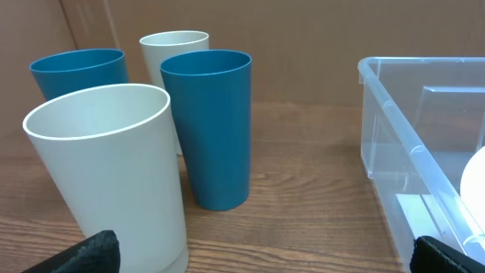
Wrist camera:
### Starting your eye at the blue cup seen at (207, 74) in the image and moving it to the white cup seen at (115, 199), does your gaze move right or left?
left

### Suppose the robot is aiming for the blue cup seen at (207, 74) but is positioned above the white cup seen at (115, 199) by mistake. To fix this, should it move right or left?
right

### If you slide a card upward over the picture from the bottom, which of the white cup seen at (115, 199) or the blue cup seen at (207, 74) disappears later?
the blue cup

